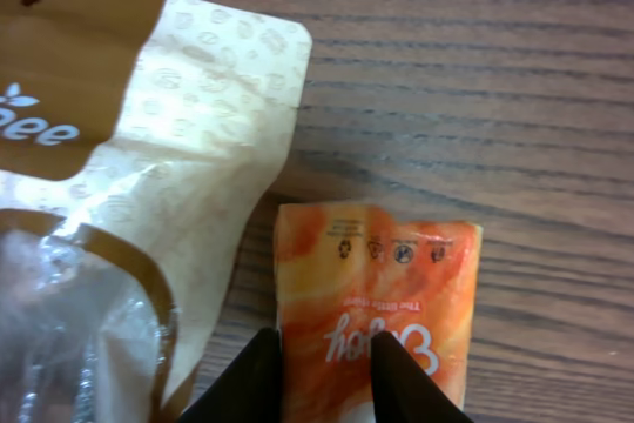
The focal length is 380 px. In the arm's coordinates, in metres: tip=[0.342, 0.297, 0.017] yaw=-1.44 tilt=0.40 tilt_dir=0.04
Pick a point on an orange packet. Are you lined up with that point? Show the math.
Orange packet: at (376, 274)
Where the gripper would land: (329, 349)
Offset right in the picture ≈ 0.011 m
Offset up in the picture ≈ 0.020 m
Picture right, in the arm's axes = (cos(yaw), sin(yaw)) = (cos(-1.44), sin(-1.44)) = (0.130, -0.991)
Picture up, in the arm's axes = (-sin(yaw), cos(yaw)) = (0.991, 0.130)
Move = offset right × picture right + offset up × picture up = 0.011 × (0.130, -0.991) + 0.020 × (0.991, 0.130) = (0.021, -0.008) m
Goal = tip + move = (0.342, 0.297) + (0.021, -0.008) = (0.363, 0.289) m
Distance to move = √(0.021² + (-0.008)²) = 0.022 m
Lined up (within 0.02 m)? 0.022 ≥ 0.02, so no
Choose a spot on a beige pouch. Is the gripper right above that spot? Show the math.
Beige pouch: at (128, 95)
Where the gripper would land: (329, 349)
Offset right in the picture ≈ -0.052 m
Offset up in the picture ≈ 0.063 m
Picture right, in the arm's axes = (cos(yaw), sin(yaw)) = (cos(-1.44), sin(-1.44)) = (0.130, -0.991)
Picture up, in the arm's axes = (-sin(yaw), cos(yaw)) = (0.991, 0.130)
Move = offset right × picture right + offset up × picture up = -0.052 × (0.130, -0.991) + 0.063 × (0.991, 0.130) = (0.056, 0.060) m
Goal = tip + move = (0.342, 0.297) + (0.056, 0.060) = (0.398, 0.357) m
Distance to move = √(0.056² + 0.060²) = 0.082 m
Lined up (within 0.02 m)? 0.082 ≥ 0.02, so no
